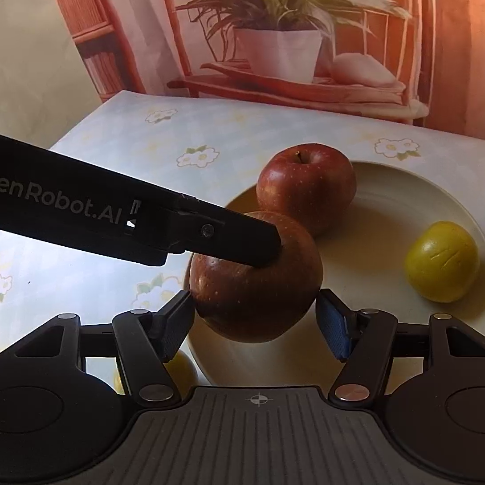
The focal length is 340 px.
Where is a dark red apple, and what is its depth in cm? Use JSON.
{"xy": [244, 303], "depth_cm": 11.7}
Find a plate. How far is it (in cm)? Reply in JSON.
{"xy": [395, 204], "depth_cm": 24.0}
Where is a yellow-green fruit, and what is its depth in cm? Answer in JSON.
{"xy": [442, 264], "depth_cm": 16.3}
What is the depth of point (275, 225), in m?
0.129
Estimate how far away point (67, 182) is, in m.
0.064
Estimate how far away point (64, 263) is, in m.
0.282
